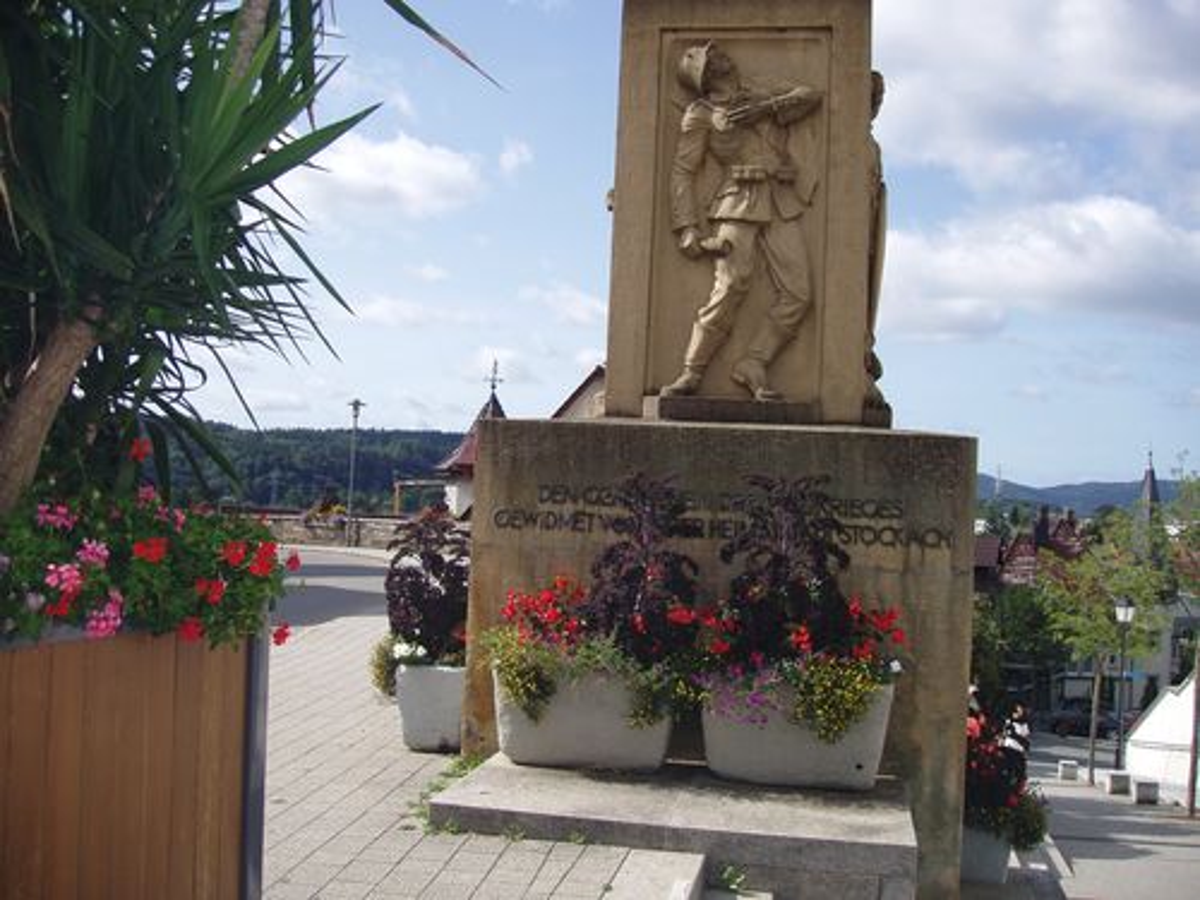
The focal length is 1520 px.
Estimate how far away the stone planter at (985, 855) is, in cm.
819.5
